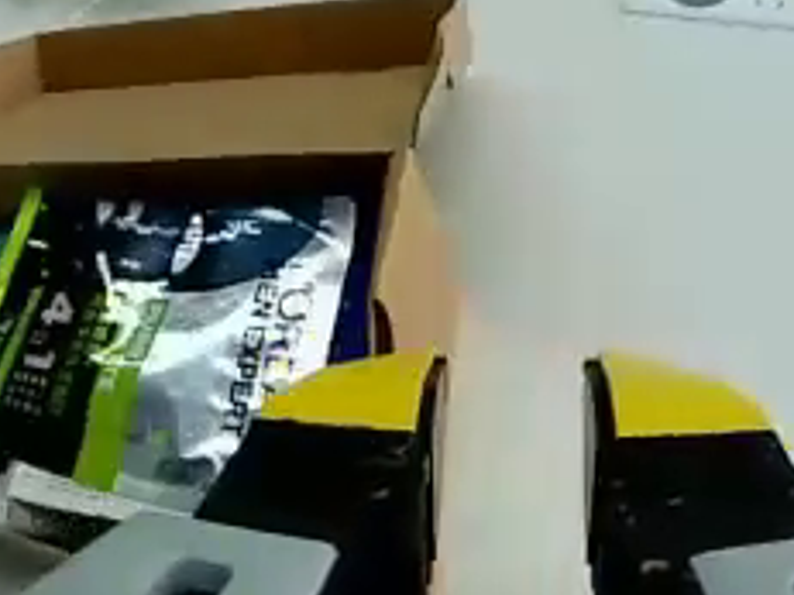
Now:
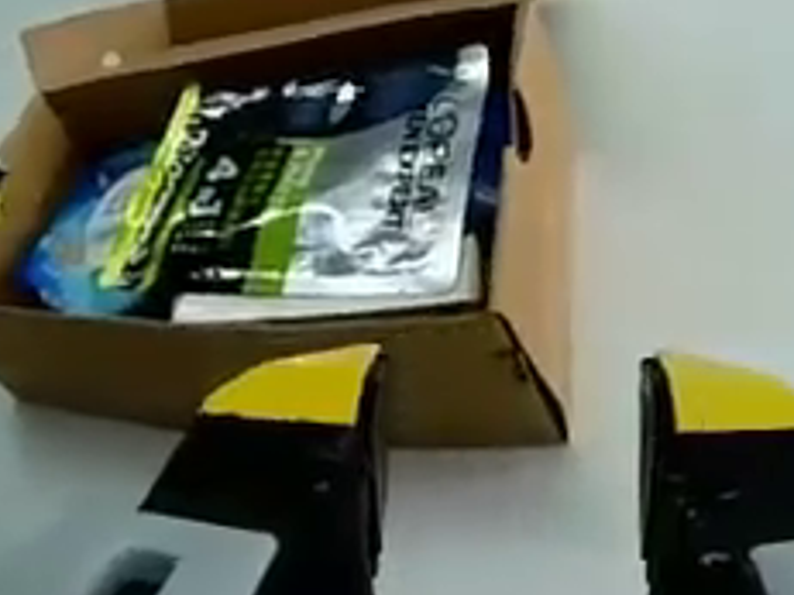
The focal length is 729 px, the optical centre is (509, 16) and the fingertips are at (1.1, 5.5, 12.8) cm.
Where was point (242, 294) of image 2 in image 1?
[73, 475]
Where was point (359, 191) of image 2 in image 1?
[200, 366]
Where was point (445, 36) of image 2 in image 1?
[310, 179]
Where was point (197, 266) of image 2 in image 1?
[30, 427]
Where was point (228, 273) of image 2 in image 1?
[61, 442]
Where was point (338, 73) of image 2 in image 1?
[188, 210]
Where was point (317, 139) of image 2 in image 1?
[159, 290]
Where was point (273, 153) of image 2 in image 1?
[110, 300]
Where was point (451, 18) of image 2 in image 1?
[319, 160]
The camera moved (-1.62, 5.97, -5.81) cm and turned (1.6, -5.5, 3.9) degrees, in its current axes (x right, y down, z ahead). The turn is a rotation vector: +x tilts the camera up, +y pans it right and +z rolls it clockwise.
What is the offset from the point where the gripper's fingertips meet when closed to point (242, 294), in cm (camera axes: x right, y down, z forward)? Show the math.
In image 1: (73, 475)
Lens distortion: too large to triangulate
Depth ≈ 23.1 cm
Right of the camera ≈ -9.4 cm
Down from the camera ≈ 9.7 cm
From the fingertips = (right, down, depth) − fingertips = (-9.4, 9.7, 23.1) − (1.1, 5.5, 12.8) = (-10.5, 4.2, 10.3) cm
Would the fingertips close on that exact spot? no
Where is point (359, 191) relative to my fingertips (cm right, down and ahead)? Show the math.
In image 1: (200, 366)
Lens distortion: too large to triangulate
Depth ≈ 25.6 cm
Right of the camera ≈ -5.5 cm
Down from the camera ≈ 6.4 cm
From the fingertips = (right, down, depth) − fingertips = (-5.5, 6.4, 25.6) − (1.1, 5.5, 12.8) = (-6.6, 0.9, 12.8) cm
Would the fingertips close on that exact spot? no
